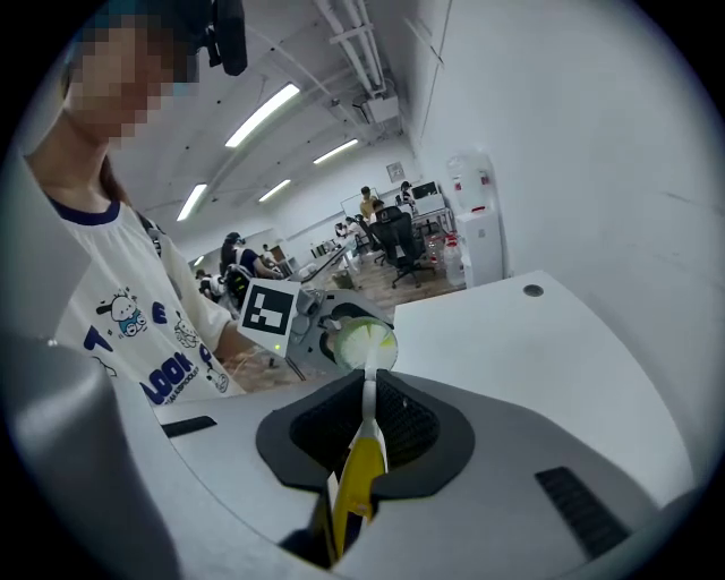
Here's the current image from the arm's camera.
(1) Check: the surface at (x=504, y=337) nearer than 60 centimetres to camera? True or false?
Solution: true
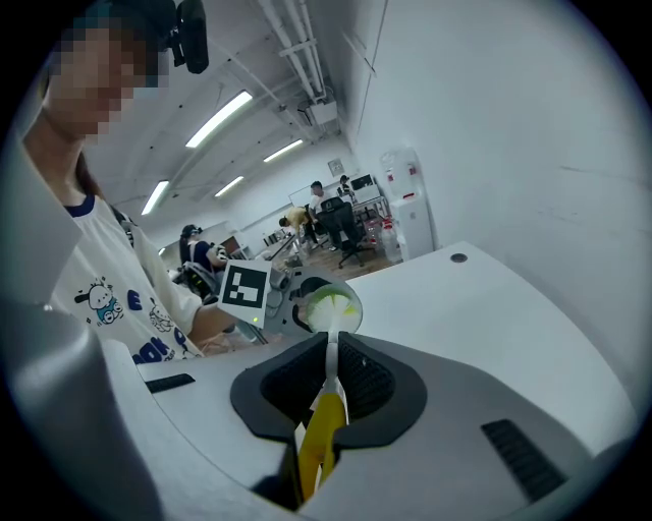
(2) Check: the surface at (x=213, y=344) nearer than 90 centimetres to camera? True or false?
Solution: false
